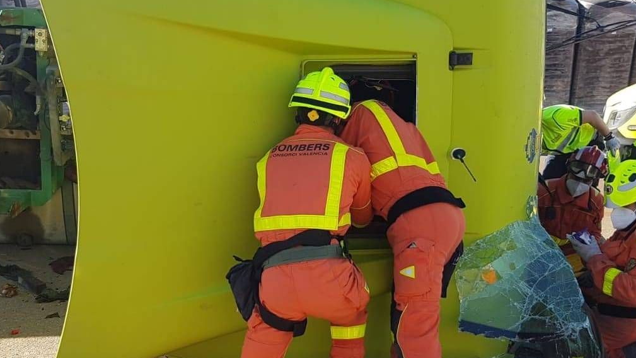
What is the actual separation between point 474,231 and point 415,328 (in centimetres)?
70

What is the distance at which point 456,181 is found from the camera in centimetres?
331

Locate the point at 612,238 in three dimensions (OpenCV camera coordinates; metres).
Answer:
(1.64, 0.33, 3.76)

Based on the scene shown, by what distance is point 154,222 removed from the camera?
3.04 m

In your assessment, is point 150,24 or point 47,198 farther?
point 47,198

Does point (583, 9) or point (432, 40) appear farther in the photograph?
point (583, 9)

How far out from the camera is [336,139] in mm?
2966

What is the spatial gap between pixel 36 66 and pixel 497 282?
350 cm

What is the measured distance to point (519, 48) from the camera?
10.7 feet

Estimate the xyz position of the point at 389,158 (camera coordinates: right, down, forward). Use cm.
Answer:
(32, -9, 301)

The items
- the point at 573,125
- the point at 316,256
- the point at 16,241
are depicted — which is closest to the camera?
the point at 316,256

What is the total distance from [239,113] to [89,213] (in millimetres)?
784

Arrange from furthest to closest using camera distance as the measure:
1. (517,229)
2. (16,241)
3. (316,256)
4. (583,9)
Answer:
(583,9), (16,241), (517,229), (316,256)

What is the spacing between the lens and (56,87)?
4.80m

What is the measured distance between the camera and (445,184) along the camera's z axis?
317cm

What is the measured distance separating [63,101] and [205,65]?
227cm

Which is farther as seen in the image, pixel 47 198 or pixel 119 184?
pixel 47 198

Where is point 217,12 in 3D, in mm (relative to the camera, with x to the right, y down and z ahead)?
(-428, -713, 2949)

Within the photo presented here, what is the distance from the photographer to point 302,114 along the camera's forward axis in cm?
299

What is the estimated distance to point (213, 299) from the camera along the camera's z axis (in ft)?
10.5

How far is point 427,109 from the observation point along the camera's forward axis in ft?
10.5

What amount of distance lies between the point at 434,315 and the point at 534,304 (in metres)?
0.72

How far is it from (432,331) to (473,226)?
26.9 inches
